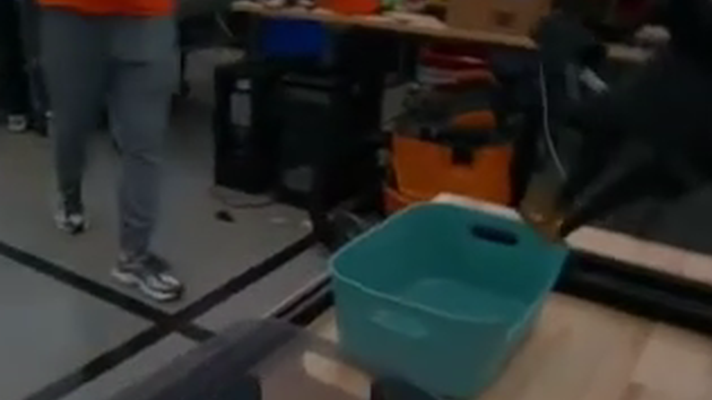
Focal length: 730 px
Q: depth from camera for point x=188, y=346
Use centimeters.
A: ~209.4 cm.
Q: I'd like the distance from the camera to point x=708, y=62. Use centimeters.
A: ~38.5 cm.
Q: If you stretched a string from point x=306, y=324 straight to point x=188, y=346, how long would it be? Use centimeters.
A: ~159.1 cm.
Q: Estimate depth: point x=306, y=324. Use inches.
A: ~23.8 in.
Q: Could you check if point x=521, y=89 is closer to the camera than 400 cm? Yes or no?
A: Yes.
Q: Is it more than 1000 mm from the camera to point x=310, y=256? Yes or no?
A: Yes.
